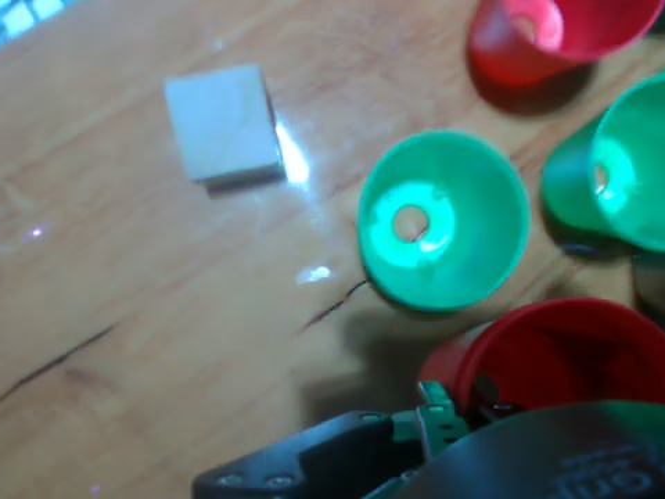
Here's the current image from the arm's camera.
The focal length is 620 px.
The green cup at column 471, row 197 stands 8.2 cm high.
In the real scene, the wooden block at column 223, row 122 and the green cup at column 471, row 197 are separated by 13.9 cm, point to point.
